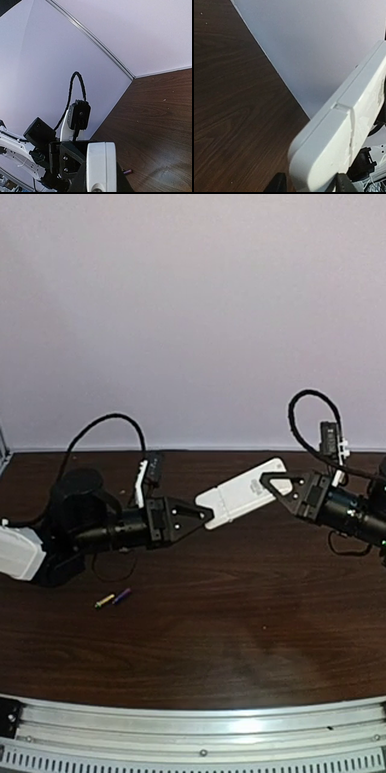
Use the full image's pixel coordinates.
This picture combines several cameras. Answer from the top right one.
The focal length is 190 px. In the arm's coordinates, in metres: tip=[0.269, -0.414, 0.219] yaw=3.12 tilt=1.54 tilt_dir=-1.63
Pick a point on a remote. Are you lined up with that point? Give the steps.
Remote: pixel (348, 123)
Going straight down, the gripper lands at: (310, 181)
Error right in the picture ≈ -0.013 m (as if seen from straight overhead; perspective puts the point's pixel right of the landing spot)
Error up in the picture ≈ 0.013 m
Picture right, in the arm's axes = (cos(yaw), sin(yaw)) = (cos(3.12), sin(3.12)) = (-1.000, 0.022)
Picture up, in the arm's axes = (-sin(yaw), cos(yaw)) = (-0.022, -1.000)
Move = error right × picture right + error up × picture up = -0.013 × (-1.000, 0.022) + 0.013 × (-0.022, -1.000) = (0.013, -0.013) m
Goal = tip + move = (0.269, -0.414) + (0.013, -0.013) = (0.282, -0.427) m
Length of the move = √(0.013² + (-0.013)²) = 0.018 m
Lined up (within 0.02 m)? 0.018 < 0.02, so yes
